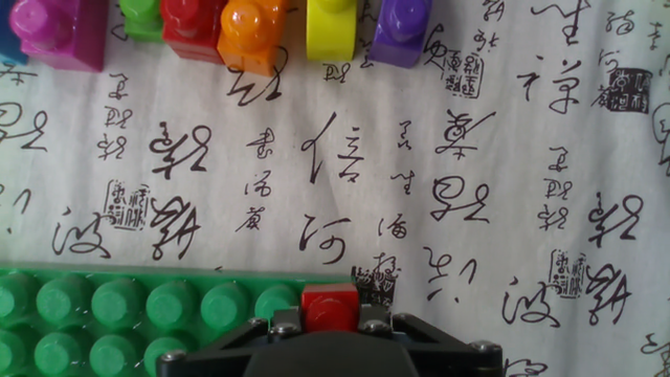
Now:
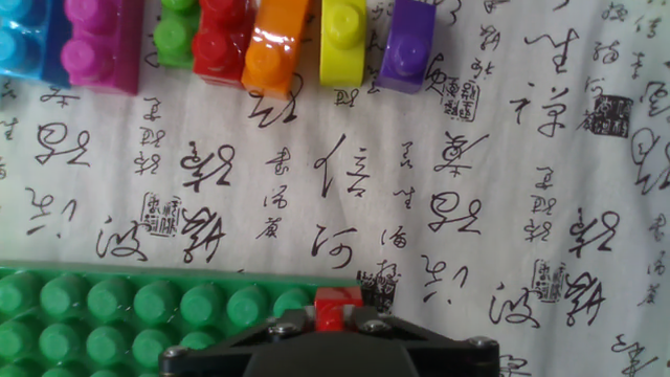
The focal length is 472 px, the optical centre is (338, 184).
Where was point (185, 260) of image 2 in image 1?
[154, 256]
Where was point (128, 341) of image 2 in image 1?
[84, 350]
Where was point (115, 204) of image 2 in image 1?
[75, 194]
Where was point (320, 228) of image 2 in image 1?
[309, 219]
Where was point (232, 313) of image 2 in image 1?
[207, 314]
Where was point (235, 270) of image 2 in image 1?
[212, 268]
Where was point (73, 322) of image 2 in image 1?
[21, 329]
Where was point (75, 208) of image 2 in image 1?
[29, 199]
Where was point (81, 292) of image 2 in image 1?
[28, 292]
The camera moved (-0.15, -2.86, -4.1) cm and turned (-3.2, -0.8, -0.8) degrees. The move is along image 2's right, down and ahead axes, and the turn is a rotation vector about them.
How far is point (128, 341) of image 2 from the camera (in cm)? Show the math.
In image 1: (84, 350)
Lens distortion: small
With the camera's turn undone = (84, 350) rotated by (3.2, 0.8, 0.8) degrees = (95, 316)
Shift in x = 95 - 128 = -33 px
Pixels from centre = 95 - 338 = -243 px
Depth = (focal length * move right - pixels from centre * move ahead) / shift = (472 * (-0.15) - (-243) * (-4.1)) / (-33) = (-70.8 - 996.3) / (-33) = -1067.1 / (-33) = 32.3 cm
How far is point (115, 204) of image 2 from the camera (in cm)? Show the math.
In image 1: (75, 194)
Lens distortion: small
With the camera's turn undone = (75, 194) rotated by (3.2, 0.8, 0.8) degrees = (83, 164)
Shift in y = 164 - 204 = -40 px
Pixels from centre = 164 - 184 = -20 px
Depth = (focal length * move down - pixels from centre * move ahead) / shift = (472 * (-2.86) - (-20) * (-4.1)) / (-40) = (-1349.92 - 82) / (-40) = -1431.92 / (-40) = 35.8 cm
